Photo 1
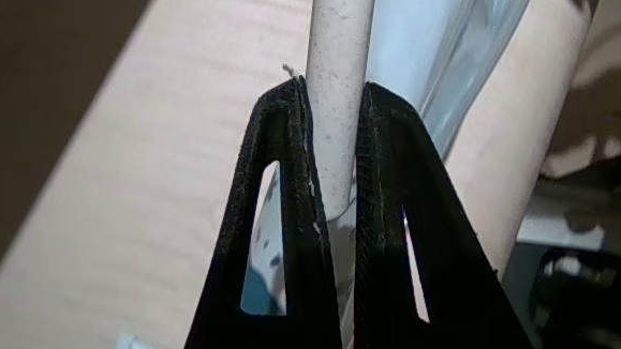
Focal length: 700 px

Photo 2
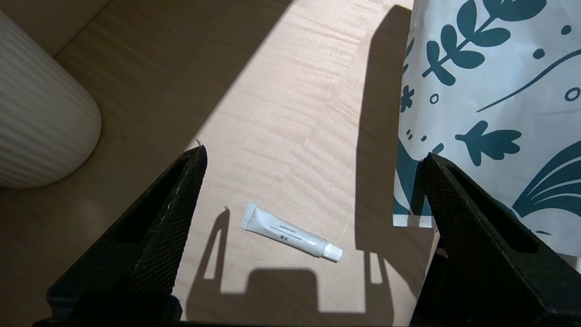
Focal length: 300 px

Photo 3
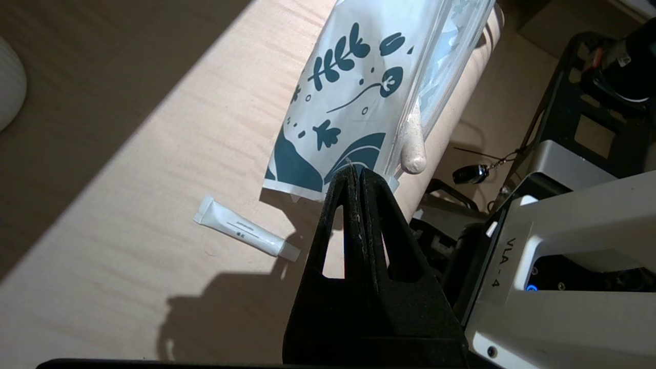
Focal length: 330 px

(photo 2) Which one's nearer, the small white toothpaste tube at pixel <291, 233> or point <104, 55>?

small white toothpaste tube at pixel <291, 233>

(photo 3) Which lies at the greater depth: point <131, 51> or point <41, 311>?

point <131, 51>

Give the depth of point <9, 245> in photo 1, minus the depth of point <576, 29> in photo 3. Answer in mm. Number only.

-986

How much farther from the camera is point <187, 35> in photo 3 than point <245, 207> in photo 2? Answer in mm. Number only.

37

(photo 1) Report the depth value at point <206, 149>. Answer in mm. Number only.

326

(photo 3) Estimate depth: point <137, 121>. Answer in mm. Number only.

227

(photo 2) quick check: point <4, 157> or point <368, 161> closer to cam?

point <4, 157>

